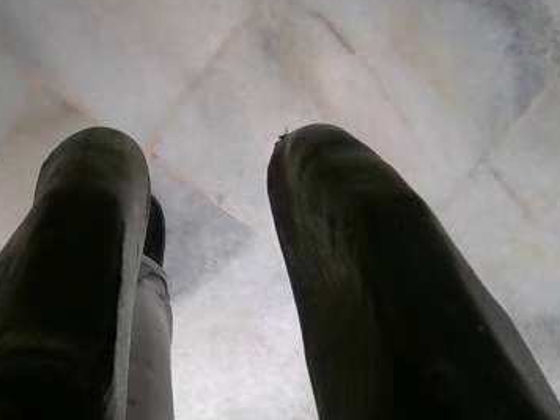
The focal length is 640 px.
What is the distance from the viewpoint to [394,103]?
0.660 m

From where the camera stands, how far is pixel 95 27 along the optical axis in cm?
58.9

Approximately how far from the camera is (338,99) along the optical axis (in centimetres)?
64.7

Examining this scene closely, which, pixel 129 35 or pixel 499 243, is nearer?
pixel 129 35

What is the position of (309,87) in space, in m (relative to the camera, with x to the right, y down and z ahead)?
(0.026, -0.122, 0.639)

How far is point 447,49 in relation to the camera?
665 millimetres

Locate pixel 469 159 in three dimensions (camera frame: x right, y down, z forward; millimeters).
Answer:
(192, -52, 685)

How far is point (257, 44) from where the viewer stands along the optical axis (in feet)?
2.045

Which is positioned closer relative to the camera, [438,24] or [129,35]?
[129,35]

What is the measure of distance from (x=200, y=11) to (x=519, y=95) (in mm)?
339

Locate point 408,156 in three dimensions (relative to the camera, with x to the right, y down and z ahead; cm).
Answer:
(12.8, -5.5, 67.0)

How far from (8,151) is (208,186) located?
7.83 inches

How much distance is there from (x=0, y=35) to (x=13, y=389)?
57.3 cm

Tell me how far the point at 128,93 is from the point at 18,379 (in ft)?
1.800

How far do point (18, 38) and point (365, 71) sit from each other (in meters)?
0.342

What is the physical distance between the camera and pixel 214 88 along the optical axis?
2.032 feet

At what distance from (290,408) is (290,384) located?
0.086 ft

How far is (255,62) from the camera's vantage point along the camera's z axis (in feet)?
2.050

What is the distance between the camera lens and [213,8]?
0.610 meters

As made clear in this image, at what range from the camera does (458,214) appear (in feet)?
2.265
